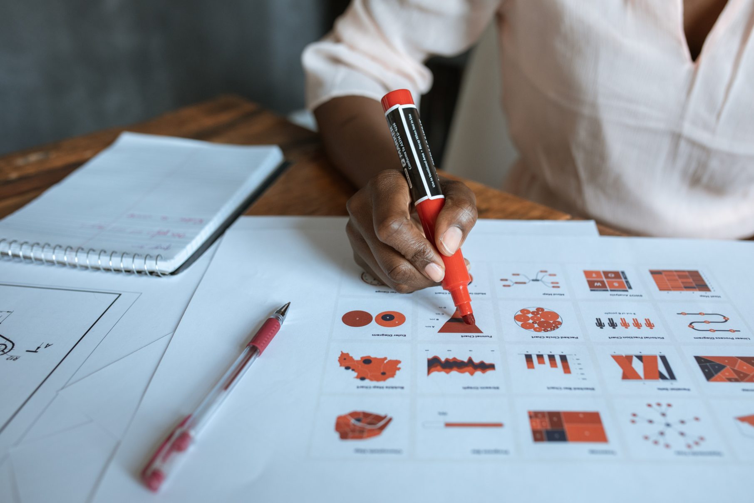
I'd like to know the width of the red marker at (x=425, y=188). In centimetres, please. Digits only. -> 1.6
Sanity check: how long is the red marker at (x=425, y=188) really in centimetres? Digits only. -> 13.8
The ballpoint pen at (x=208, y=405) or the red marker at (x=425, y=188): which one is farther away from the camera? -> red marker
